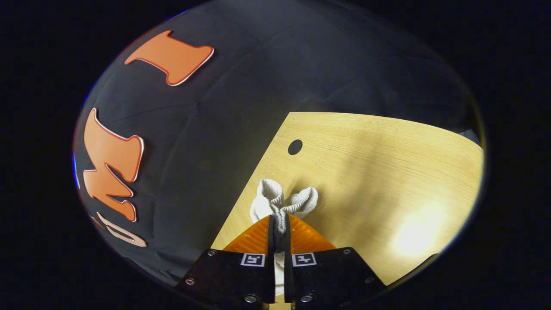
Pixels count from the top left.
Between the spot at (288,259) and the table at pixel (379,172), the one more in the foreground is the spot at (288,259).
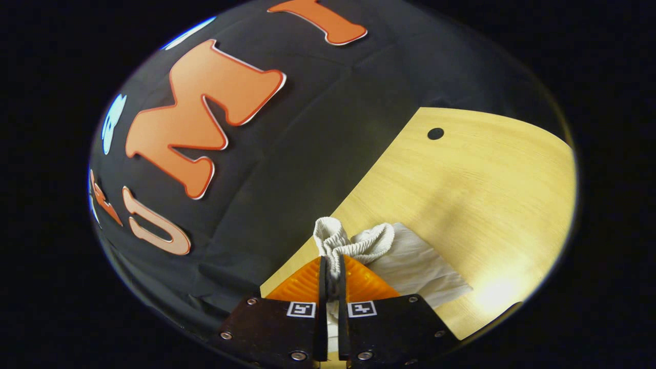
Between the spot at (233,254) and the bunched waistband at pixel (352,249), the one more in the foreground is the bunched waistband at pixel (352,249).
